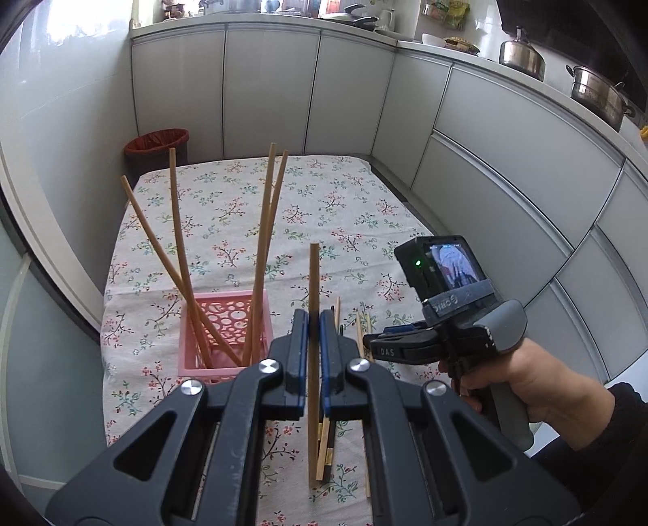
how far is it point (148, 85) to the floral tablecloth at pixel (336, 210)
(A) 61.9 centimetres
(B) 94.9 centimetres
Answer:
B
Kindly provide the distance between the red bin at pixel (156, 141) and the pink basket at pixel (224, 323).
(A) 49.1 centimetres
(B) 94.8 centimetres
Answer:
B
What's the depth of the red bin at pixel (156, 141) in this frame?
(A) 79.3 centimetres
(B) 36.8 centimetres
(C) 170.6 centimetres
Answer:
A
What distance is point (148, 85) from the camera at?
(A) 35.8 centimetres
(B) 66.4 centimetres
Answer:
B
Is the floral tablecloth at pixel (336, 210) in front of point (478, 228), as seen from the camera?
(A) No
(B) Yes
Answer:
B
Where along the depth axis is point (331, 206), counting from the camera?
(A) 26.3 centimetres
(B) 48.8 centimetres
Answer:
B
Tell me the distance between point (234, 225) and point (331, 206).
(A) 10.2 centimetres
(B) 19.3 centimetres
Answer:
B
